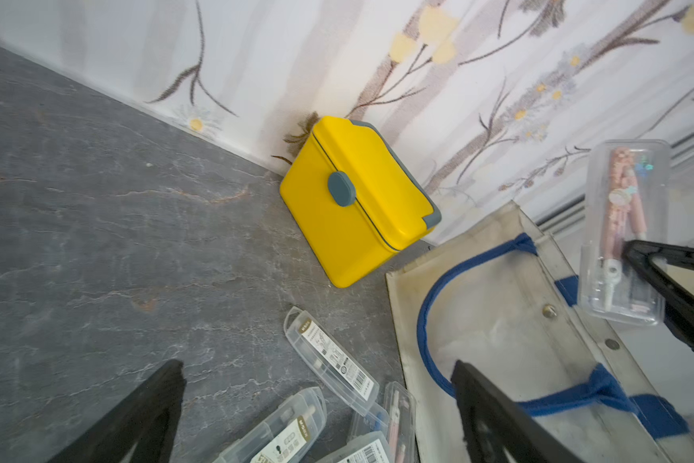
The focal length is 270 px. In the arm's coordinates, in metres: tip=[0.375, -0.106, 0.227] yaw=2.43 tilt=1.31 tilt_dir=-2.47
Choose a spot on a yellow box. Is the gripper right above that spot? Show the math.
Yellow box: at (360, 206)
Where the gripper would land: (174, 447)
Offset right in the picture ≈ 0.122 m
Offset up in the picture ≈ 0.228 m
Picture right, in the arm's axes = (cos(yaw), sin(yaw)) = (cos(2.43), sin(2.43)) = (-0.757, 0.653)
Picture up, in the arm's axes = (-sin(yaw), cos(yaw)) = (-0.653, -0.757)
Move = offset right × picture right + offset up × picture up = 0.122 × (-0.757, 0.653) + 0.228 × (-0.653, -0.757) = (-0.241, -0.093) m
Target = tip + move = (0.375, -0.106) + (-0.241, -0.093) = (0.134, -0.199) m
Length of the move = √((-0.241)² + (-0.093)²) = 0.258 m
Lined up (within 0.02 m)? 0.258 ≥ 0.02, so no
